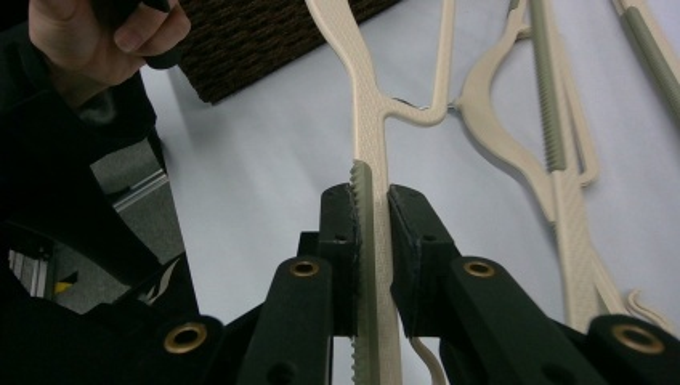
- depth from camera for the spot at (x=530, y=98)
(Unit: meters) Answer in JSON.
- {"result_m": 0.248}
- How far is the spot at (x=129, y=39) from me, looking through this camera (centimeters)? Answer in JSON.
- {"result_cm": 22.2}
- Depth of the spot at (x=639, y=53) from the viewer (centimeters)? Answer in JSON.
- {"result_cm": 24.0}
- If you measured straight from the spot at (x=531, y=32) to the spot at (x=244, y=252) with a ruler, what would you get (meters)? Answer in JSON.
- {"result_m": 0.280}
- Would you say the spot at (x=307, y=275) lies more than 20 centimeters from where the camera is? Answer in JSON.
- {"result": false}
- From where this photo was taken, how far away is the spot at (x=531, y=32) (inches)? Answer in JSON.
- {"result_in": 10.9}
